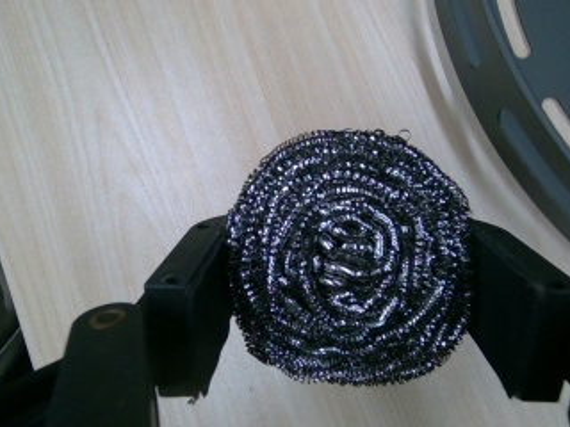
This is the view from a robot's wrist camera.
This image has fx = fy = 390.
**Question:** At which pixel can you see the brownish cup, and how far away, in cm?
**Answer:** I can't tell, because I don't see any brownish cup.

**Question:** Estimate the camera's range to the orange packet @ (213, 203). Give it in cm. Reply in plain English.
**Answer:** There isn't an orange packet in this view.

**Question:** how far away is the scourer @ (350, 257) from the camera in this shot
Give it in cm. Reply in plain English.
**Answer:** The camera's distance to the scourer @ (350, 257) comes out to 7.6 cm.

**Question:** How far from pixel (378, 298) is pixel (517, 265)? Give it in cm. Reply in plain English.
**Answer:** Pixel (378, 298) lies at a distance from pixel (517, 265) of about 2.7 cm.

